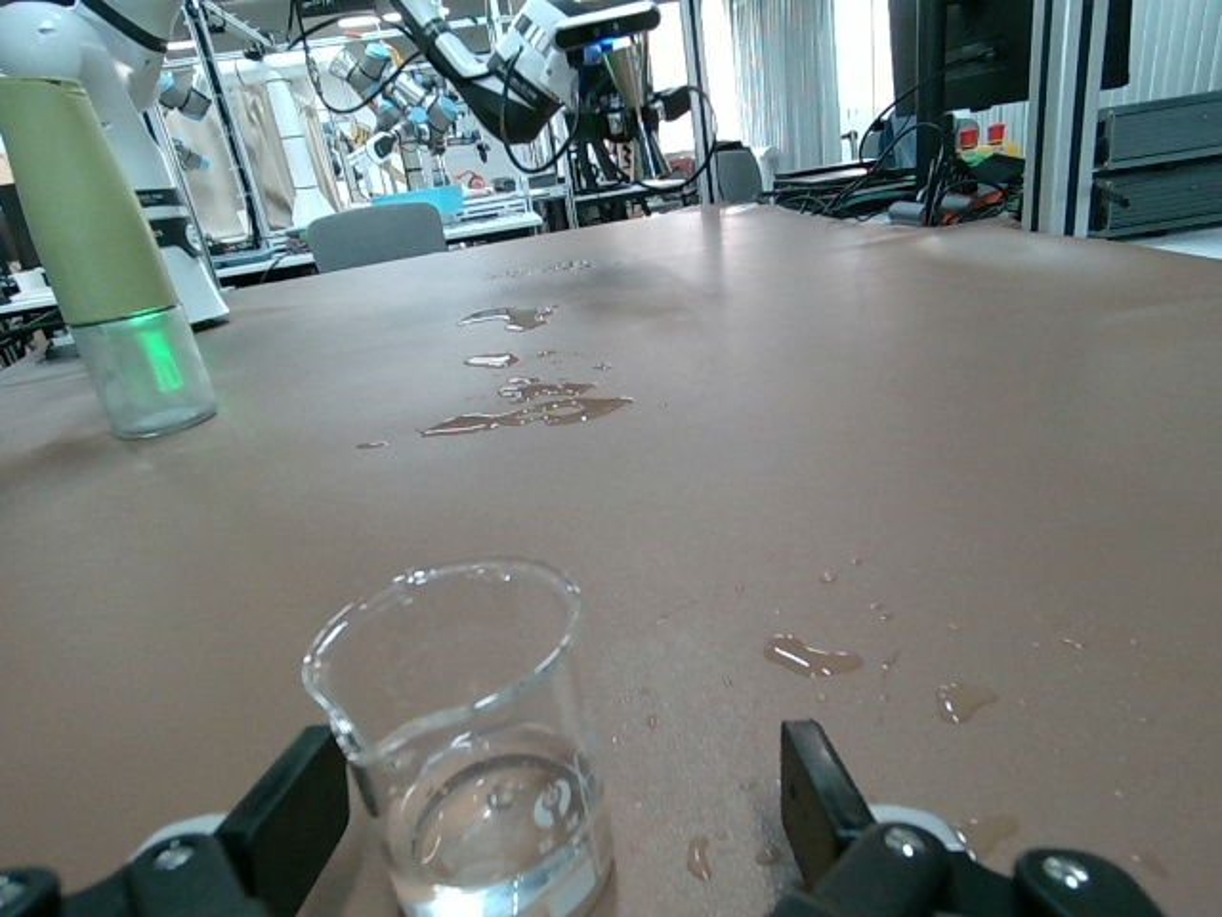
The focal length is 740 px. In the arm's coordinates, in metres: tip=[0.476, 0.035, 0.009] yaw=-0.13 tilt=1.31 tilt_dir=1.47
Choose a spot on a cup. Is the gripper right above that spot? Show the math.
Cup: pixel (443, 677)
Going straight down, the gripper lands at: (566, 730)
Offset right in the image ~ -0.022 m
Offset up in the image ~ -0.004 m
Image right, in the arm's axes = (cos(yaw), sin(yaw)) = (cos(-0.13), sin(-0.13)) = (0.992, -0.130)
Image up, in the arm's axes = (-sin(yaw), cos(yaw)) = (0.130, 0.992)
Move = offset right * image right + offset up * image up = -0.022 * (0.992, -0.130) + (-0.004) * (0.130, 0.992) = (-0.022, -0.001) m
Goal = tip + move = (0.476, 0.035) + (-0.022, -0.001) = (0.454, 0.034) m
Distance to move = sqrt((-0.022)**2 + (-0.001)**2) = 0.022 m
Lined up (within 0.02 m)? 0.022 >= 0.02, so no
